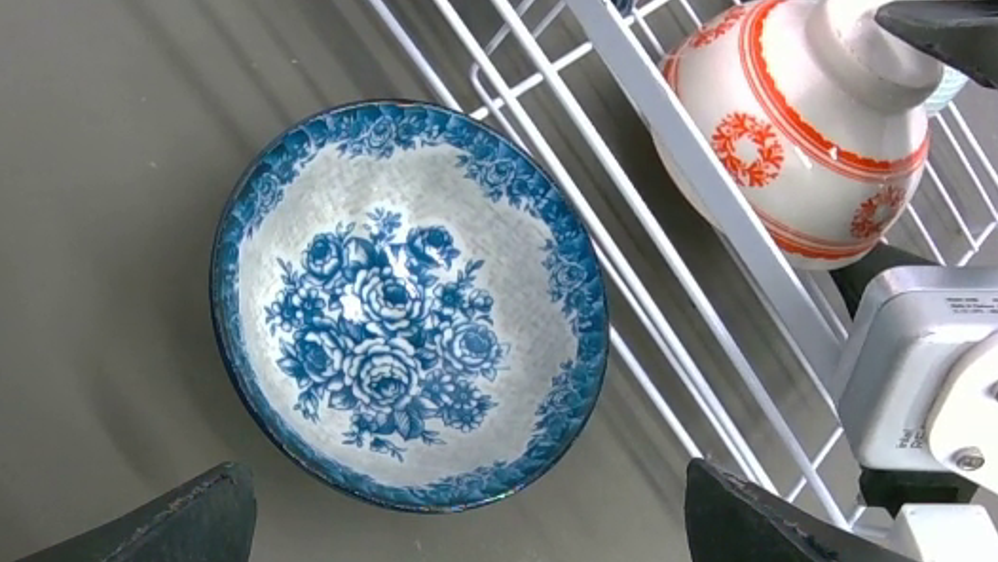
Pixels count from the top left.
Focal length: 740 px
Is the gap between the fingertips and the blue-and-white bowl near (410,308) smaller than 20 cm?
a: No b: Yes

b

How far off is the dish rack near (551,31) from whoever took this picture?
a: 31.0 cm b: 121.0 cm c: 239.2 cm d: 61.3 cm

a

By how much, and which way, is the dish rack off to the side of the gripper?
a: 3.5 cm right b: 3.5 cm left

a

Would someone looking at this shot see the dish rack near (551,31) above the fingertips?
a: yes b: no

a

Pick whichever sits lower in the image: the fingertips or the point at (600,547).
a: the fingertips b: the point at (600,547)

b

